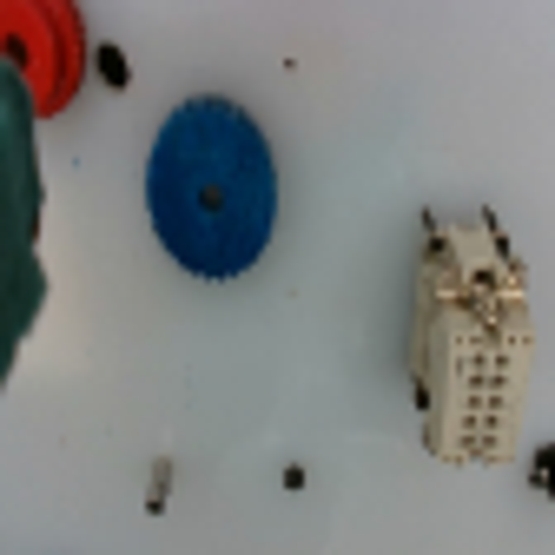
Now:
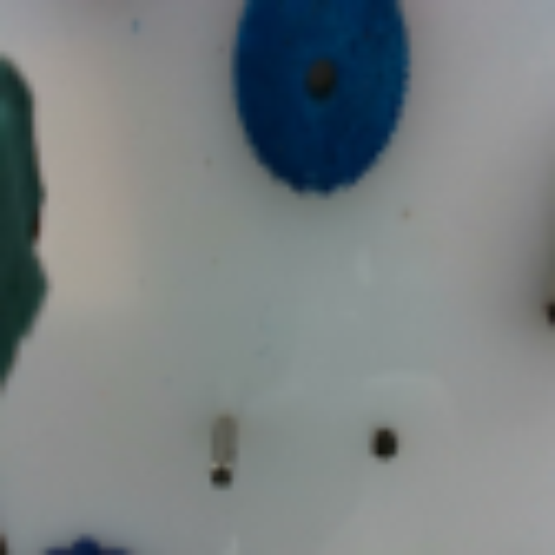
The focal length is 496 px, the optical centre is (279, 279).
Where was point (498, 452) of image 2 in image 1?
out of view
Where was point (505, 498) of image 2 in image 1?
out of view
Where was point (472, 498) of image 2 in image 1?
out of view
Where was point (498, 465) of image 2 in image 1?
out of view
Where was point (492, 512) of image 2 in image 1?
out of view
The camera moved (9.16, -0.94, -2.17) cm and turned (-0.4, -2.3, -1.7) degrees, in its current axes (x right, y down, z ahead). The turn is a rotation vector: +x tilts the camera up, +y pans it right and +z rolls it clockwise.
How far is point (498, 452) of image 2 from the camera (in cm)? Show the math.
Same point in image 1: out of view, so can't triangulate
Estimated depth: about 29.5 cm
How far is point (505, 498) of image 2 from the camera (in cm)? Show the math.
Same point in image 1: out of view, so can't triangulate
Estimated depth: about 30.3 cm
